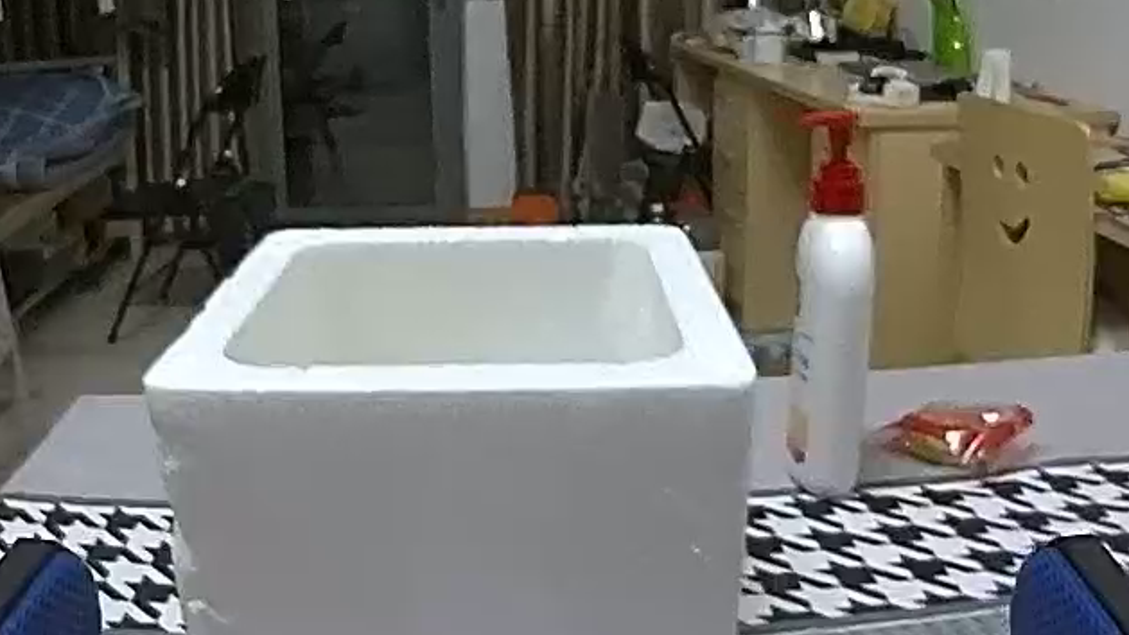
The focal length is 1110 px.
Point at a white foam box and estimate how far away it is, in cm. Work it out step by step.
Pixel: (458, 467)
Opposite edges: (176, 522), (743, 522)
Size in pixels = 743 - 176 = 567 px
Real size ≈ 16.5 cm
Depth = focal length · real size / size in pixels = 1110 · 16.5 / 567 = 32.3 cm
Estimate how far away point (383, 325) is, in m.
0.457
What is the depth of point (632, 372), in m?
0.306
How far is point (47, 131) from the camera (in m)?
3.160
